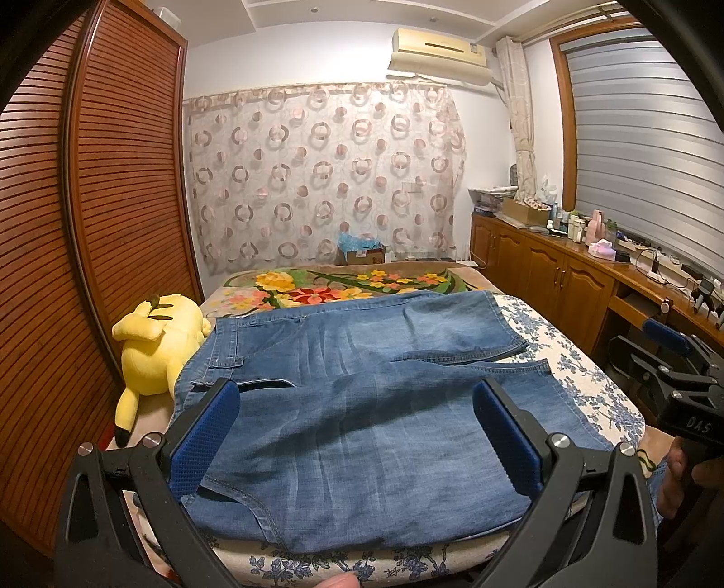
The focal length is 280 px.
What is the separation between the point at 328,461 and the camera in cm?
23.2

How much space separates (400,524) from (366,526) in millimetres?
27

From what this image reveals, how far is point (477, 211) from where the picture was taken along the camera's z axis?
2.13 m

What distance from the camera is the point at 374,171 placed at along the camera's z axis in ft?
6.48

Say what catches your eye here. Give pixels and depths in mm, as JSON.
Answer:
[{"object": "bed", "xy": [583, 375], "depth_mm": 328}]

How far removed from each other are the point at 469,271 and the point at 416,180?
0.93 m

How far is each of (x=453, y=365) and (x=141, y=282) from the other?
973 millimetres

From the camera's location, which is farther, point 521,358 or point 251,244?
point 251,244

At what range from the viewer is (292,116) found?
5.569 feet

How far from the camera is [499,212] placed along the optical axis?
73.22 inches

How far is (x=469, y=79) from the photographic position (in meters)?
1.62

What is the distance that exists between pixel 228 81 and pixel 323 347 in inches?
89.03

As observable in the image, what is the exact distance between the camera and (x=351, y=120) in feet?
5.83

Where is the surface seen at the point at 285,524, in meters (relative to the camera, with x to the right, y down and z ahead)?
(-0.056, 0.177, 0.169)

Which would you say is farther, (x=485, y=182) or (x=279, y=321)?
(x=485, y=182)

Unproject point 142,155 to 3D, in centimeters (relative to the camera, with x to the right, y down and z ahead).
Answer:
(-77.3, -54.1, 68.6)

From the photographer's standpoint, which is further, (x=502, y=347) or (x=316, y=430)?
(x=502, y=347)

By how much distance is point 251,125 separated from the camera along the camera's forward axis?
1669mm
